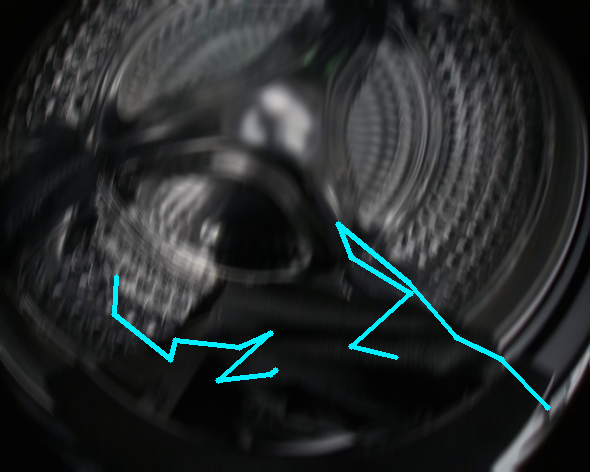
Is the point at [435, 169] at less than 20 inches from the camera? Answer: Yes
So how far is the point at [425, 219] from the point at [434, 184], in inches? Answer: 2.5
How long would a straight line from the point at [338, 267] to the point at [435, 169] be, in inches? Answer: 9.4
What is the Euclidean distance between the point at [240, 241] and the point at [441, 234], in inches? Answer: 11.9
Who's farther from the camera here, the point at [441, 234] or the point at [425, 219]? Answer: point at [425, 219]
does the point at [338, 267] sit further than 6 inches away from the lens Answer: Yes
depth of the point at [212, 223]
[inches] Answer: 8.2
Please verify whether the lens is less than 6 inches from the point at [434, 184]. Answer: No
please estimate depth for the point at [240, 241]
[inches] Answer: 9.0
